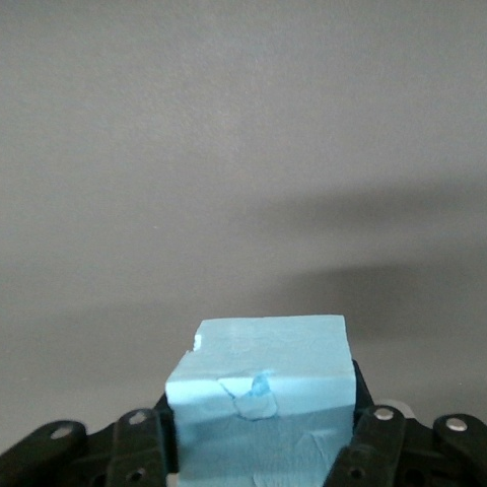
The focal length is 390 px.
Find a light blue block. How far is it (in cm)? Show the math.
Position in the image: (261, 395)
Endpoints: (168, 401), (354, 401)
Apparent size = 354 − 168 = 186 px
True size ≈ 5.8 cm
Depth = focal length × true size ÷ apparent size = 390 × 5.8 ÷ 186 = 12.2 cm
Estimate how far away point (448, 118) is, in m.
0.293
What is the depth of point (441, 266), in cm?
32.3
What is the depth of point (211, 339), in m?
0.144
